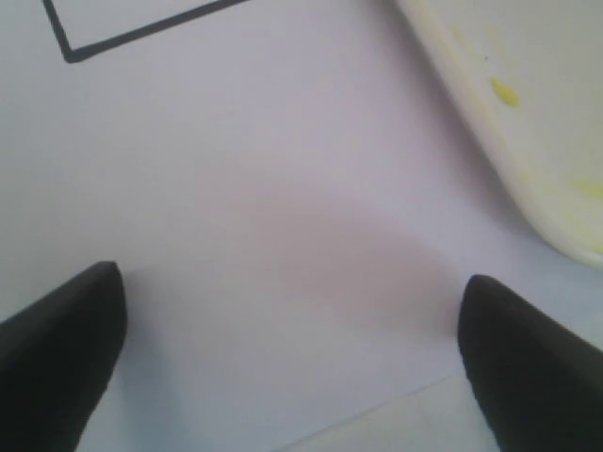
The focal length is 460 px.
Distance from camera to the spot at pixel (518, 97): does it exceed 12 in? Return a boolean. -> false
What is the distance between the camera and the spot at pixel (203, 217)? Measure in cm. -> 13.5
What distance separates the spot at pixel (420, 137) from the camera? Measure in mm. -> 138
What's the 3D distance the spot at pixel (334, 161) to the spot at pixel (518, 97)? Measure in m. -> 0.057
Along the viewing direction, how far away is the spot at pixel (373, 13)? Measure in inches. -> 5.5
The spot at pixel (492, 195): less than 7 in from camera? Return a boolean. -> true
